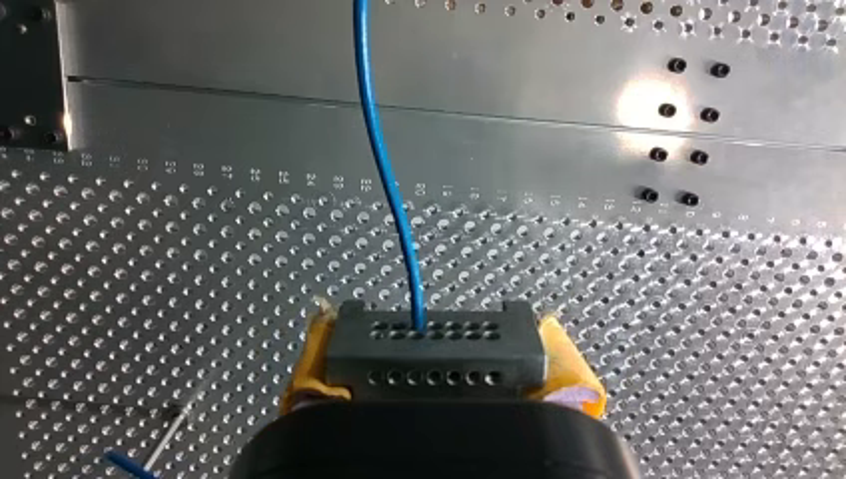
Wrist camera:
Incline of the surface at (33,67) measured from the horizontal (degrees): 0
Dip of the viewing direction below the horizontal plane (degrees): 73
